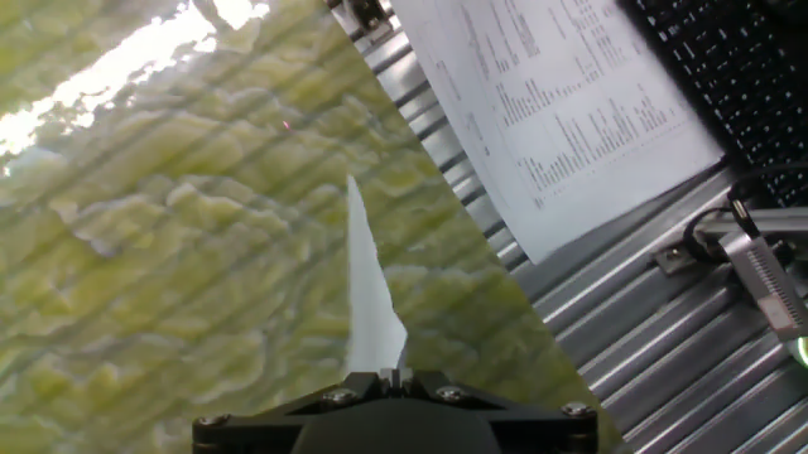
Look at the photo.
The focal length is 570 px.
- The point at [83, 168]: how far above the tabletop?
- 0.000 m
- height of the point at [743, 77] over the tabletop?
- 0.017 m
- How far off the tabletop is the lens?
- 0.566 m
